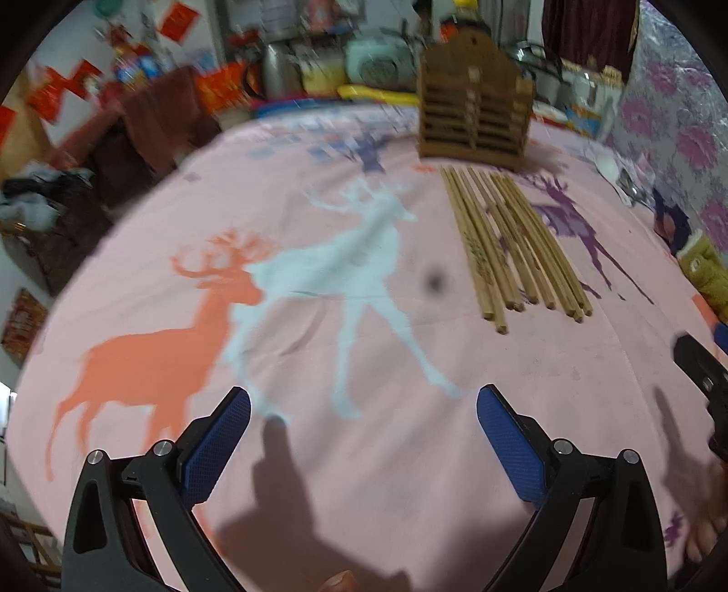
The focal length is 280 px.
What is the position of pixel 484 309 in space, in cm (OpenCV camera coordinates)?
(7.3, 0.0, 16.2)

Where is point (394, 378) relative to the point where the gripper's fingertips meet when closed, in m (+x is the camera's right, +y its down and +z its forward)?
(0.015, -0.001, 0.007)

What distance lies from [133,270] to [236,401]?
21.2cm

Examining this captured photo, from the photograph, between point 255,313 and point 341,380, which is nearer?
point 341,380

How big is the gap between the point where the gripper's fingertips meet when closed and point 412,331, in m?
0.044

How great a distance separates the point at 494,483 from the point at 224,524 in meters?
0.127

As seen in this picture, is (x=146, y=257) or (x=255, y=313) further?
(x=146, y=257)

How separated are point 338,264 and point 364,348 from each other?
0.225ft

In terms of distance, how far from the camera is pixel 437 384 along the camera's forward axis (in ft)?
0.443

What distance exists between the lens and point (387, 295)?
17.2 cm

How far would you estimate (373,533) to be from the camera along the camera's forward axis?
9.1 cm

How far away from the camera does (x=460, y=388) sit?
133mm

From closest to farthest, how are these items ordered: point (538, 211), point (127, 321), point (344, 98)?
point (127, 321) < point (538, 211) < point (344, 98)

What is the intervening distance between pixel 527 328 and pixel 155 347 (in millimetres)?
242

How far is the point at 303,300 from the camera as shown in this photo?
0.558 ft

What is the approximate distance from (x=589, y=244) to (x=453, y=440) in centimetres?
24.2

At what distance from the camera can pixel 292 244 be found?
0.673 ft

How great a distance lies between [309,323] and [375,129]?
1.324 ft

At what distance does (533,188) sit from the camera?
0.276 meters

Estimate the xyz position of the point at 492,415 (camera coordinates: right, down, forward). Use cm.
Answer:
(5.0, 4.2, 9.7)

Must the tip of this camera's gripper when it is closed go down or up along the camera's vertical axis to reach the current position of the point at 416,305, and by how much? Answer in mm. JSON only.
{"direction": "up", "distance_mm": 38}

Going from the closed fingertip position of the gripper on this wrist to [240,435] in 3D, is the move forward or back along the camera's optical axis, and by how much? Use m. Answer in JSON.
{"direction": "back", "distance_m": 0.033}

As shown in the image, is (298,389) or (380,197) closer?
(298,389)

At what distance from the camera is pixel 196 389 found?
0.131m

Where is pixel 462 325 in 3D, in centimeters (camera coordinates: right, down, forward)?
(5.7, 0.9, 15.8)

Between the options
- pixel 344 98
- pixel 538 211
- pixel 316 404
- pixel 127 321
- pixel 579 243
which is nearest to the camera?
pixel 316 404

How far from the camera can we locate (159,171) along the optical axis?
1.170 m
